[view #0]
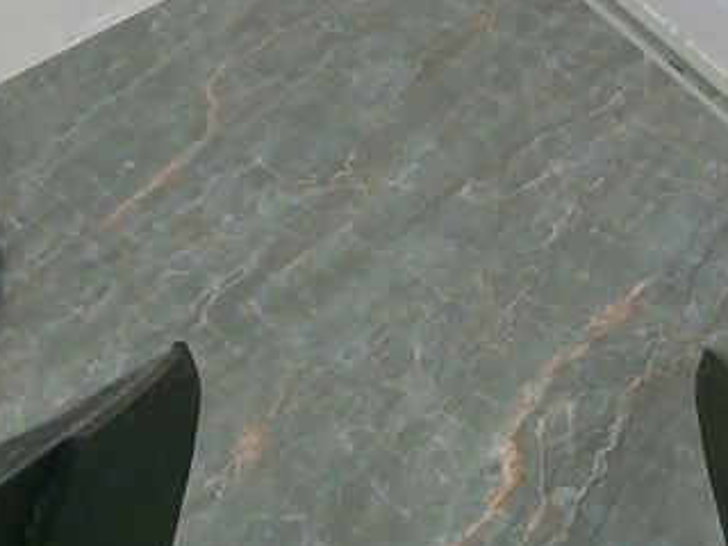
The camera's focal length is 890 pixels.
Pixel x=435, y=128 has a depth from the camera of eighteen inches.
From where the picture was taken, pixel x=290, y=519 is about fourteen inches away.
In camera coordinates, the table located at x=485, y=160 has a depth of seventeen inches.
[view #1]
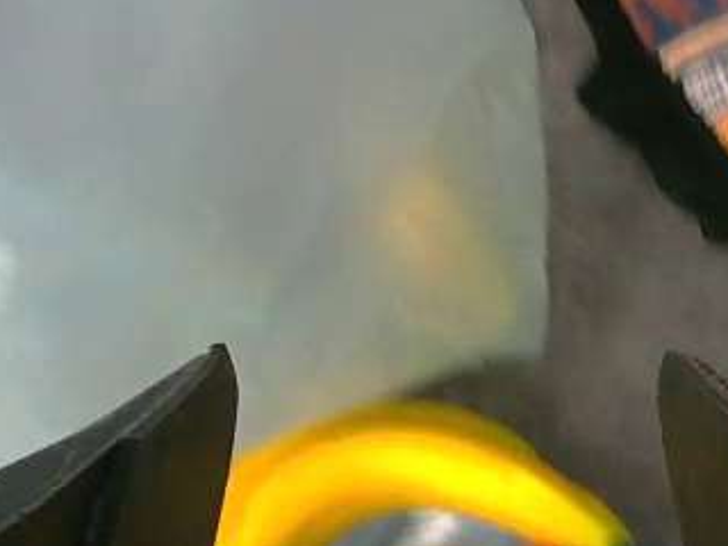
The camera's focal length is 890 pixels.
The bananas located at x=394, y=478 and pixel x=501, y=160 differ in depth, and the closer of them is the bananas located at x=394, y=478.
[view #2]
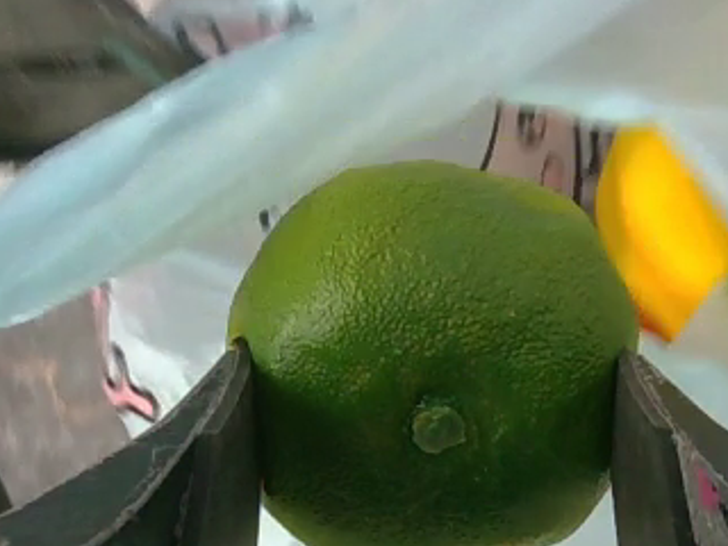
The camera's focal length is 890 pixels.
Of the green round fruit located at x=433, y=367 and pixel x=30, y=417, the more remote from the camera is pixel x=30, y=417.
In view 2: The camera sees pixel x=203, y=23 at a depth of ten inches.
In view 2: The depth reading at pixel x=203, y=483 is four inches.
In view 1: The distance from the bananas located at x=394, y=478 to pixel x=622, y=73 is eight inches.
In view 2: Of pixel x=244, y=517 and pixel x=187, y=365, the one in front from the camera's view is pixel x=244, y=517.
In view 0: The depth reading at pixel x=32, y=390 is seventeen inches.
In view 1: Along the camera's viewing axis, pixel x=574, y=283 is sixteen inches out.
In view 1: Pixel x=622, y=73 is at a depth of sixteen inches.
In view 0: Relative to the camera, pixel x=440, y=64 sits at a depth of nineteen inches.
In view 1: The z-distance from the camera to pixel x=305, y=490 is fourteen inches.
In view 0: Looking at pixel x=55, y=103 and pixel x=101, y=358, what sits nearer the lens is pixel x=101, y=358.
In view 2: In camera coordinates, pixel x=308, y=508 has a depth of five inches.
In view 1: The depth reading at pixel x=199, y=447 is five inches.
